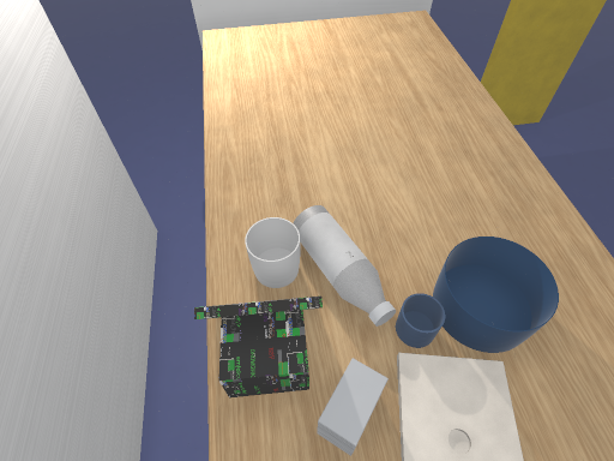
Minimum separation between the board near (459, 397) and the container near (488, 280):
13 millimeters
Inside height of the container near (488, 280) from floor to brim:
61 millimeters
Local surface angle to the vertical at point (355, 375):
90 degrees
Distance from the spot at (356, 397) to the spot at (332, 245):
182 millimeters
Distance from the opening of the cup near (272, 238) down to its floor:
62 millimeters
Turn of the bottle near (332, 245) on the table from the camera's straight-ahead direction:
30 degrees
